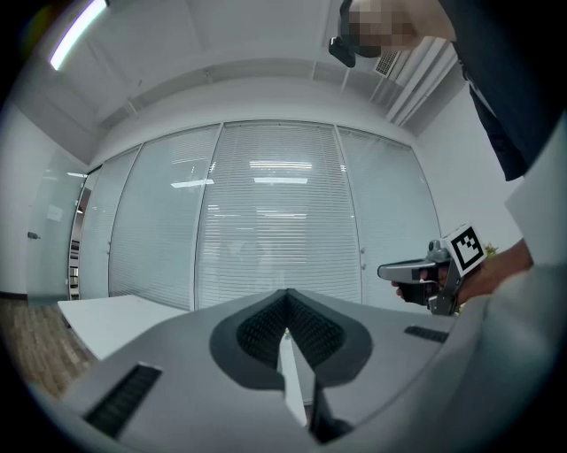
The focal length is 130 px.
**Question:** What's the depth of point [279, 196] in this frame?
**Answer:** about 84 cm

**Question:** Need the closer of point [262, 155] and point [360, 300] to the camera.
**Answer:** point [360, 300]

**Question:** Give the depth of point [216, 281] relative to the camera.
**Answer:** about 73 cm

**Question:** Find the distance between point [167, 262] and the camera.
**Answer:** about 71 cm

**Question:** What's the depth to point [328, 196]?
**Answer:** about 85 cm

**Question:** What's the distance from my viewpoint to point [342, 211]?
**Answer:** about 82 cm

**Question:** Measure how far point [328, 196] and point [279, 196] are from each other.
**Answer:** about 32 cm

